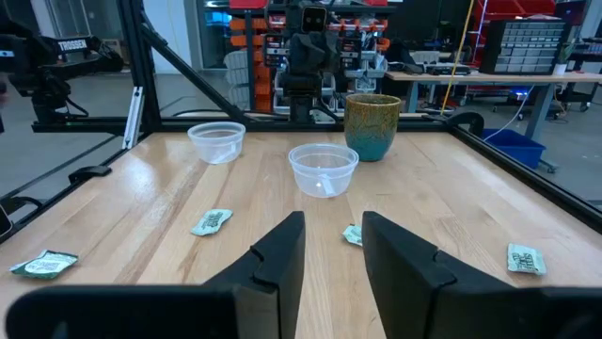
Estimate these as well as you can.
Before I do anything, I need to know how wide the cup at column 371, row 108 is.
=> Roughly 3.6 inches.
